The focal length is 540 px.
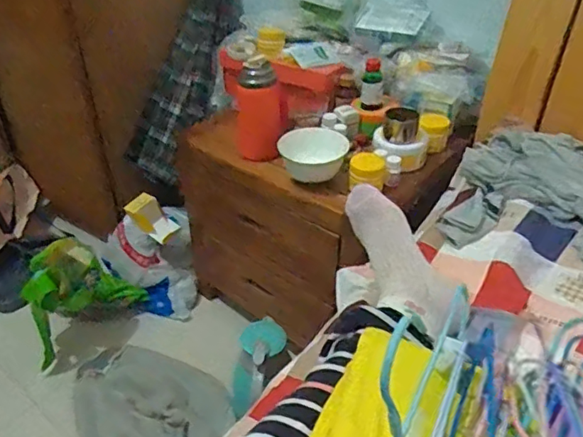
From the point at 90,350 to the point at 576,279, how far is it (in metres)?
1.065

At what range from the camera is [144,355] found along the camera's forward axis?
1233mm

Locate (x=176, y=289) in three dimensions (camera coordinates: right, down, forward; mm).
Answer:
(-309, 189, 1405)

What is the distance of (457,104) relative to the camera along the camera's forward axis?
1.076 m

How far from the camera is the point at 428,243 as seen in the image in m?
0.866

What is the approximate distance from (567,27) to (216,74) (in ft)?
2.442

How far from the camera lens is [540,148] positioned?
0.908 m

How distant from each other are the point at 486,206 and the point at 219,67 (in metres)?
0.745

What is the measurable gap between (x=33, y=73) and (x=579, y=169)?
1248 mm

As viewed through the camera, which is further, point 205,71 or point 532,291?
point 205,71

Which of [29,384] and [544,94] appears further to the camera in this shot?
[29,384]

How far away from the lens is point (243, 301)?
1414mm

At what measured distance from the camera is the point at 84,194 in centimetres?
187.9

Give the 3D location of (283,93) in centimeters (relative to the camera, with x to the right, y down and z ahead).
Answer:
(-1.9, -26.4, 114.2)

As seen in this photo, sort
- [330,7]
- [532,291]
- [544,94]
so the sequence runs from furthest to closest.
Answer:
[330,7] → [544,94] → [532,291]

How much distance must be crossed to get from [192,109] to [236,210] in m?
0.286

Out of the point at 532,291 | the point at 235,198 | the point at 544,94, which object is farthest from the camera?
the point at 235,198

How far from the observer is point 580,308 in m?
0.776

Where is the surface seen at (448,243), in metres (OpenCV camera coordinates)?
(0.227, 0.037, 0.828)

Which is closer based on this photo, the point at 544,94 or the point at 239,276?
the point at 544,94

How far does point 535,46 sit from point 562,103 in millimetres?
112

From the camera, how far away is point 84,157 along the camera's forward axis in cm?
177.3

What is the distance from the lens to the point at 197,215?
134.6 cm
